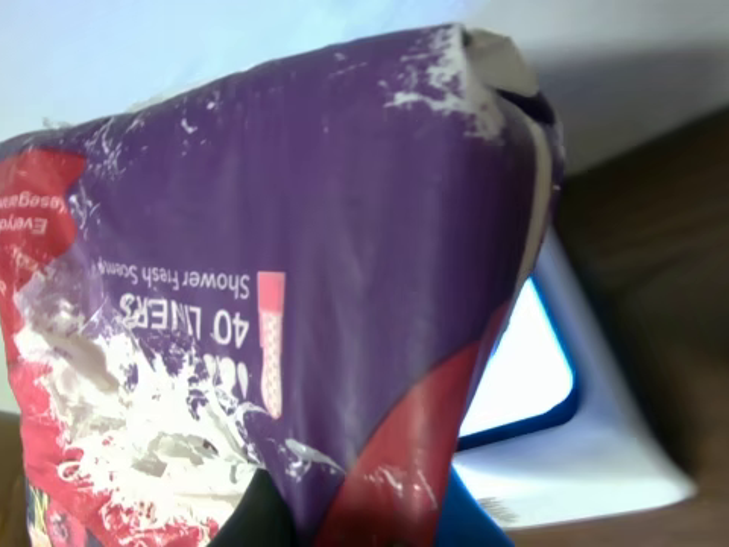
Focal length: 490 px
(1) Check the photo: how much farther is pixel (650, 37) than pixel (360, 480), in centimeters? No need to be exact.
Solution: 14 centimeters
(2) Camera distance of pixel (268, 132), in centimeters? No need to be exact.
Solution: 8 centimeters
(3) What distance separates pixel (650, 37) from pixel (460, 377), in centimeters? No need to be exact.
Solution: 20 centimeters
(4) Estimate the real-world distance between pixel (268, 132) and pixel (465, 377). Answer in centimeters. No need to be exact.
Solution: 5 centimeters
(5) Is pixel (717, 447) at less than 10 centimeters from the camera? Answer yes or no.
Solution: no
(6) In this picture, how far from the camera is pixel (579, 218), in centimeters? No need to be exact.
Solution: 27 centimeters
